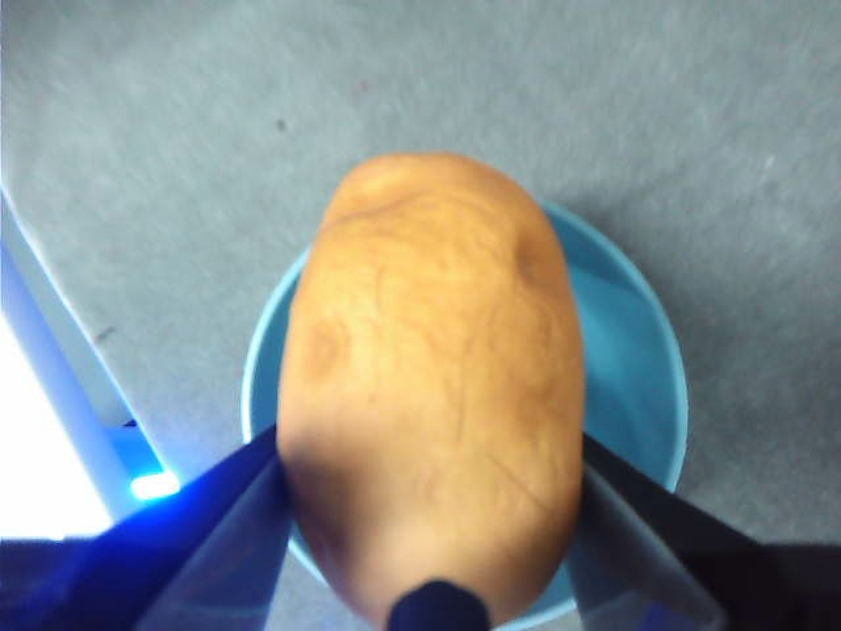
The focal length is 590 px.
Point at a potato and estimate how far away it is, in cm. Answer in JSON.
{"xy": [434, 381], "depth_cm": 8.4}
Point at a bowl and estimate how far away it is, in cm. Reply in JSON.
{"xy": [631, 342], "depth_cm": 17.3}
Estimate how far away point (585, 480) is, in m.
0.103
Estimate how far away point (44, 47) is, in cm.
25.4
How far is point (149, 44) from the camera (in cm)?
24.7
